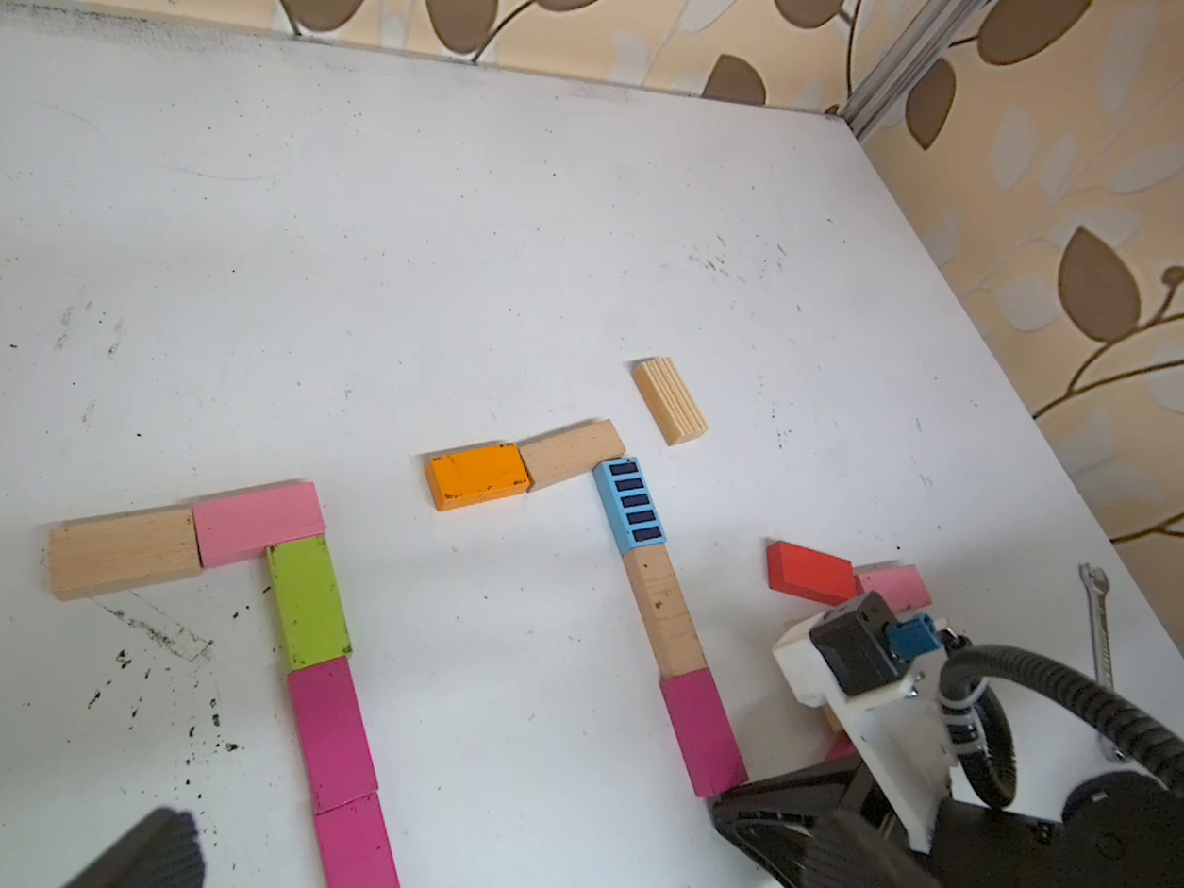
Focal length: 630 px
**Set the gripper width for the plain wood block at 117,552: how wide is it (centimetres)?**
3 centimeters

**Which has more distance from the camera: the plain wood block at 117,552 or the orange block at 469,477?**
the orange block

